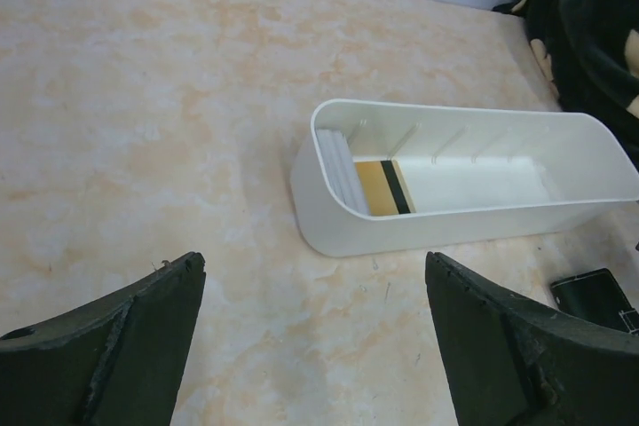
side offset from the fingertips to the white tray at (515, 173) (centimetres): right: 23.1
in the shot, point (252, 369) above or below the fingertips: below
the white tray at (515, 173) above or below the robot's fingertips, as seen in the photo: above
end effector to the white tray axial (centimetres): 23.5
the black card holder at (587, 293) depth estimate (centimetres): 36.4
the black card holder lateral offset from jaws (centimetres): right: 26.3
